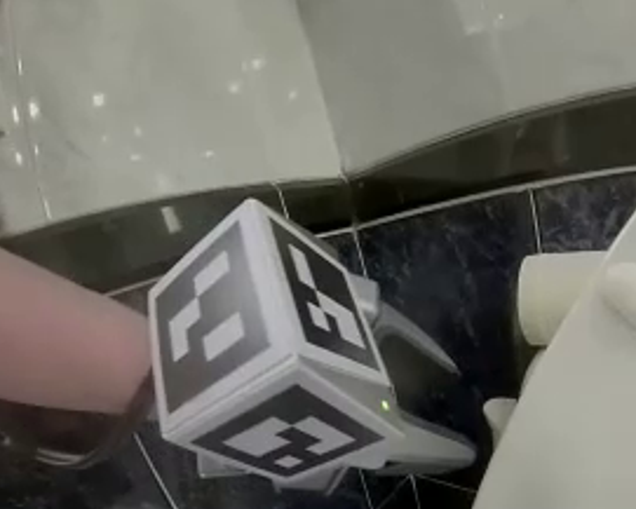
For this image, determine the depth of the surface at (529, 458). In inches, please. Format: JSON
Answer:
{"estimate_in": 4.5}
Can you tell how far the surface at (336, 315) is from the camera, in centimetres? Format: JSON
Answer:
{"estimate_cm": 13.6}
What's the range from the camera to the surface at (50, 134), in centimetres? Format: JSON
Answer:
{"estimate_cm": 26.7}
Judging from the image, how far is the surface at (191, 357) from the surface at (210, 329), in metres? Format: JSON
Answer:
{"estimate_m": 0.013}
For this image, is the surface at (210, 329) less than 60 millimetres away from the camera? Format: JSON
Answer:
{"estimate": false}
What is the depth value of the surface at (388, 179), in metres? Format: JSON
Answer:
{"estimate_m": 0.430}
